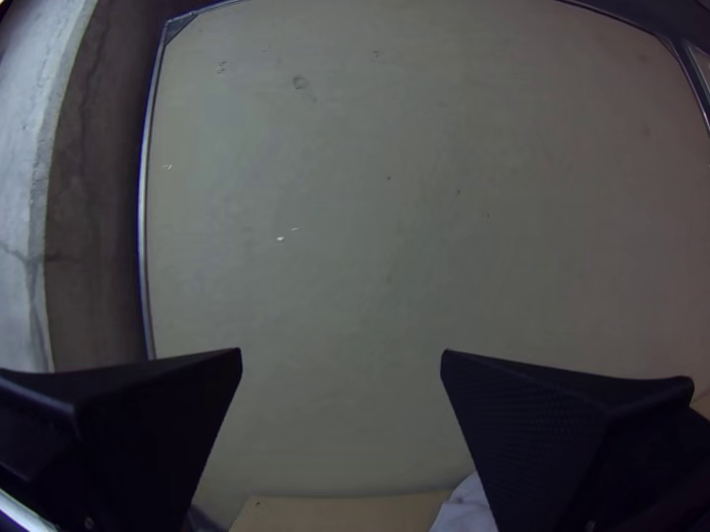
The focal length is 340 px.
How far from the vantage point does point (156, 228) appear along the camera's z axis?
560mm

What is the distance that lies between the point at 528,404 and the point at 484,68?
0.674 metres

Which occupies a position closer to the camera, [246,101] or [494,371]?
[494,371]

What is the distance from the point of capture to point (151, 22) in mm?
564

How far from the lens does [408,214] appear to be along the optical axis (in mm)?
542

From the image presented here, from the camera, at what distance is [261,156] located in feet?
1.824

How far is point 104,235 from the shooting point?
49.5 centimetres

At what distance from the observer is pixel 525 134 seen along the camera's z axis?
0.539 meters

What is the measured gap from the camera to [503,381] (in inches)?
2.81

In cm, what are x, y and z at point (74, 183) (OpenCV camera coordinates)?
(-47.3, -14.3, 42.0)

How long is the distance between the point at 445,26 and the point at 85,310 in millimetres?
861

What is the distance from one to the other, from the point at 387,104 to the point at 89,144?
54.8cm

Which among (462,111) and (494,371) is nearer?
(494,371)

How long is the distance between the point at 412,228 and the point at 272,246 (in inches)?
9.02

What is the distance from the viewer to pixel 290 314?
1.784 feet

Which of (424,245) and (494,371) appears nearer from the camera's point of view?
(494,371)

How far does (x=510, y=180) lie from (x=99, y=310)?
2.461 feet

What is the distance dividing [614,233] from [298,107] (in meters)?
0.646

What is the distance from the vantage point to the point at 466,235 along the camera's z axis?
53.7 centimetres

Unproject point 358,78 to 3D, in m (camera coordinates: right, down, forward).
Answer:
(0.009, -0.343, 0.555)

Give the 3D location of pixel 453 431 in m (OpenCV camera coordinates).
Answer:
(0.172, 0.285, 0.524)
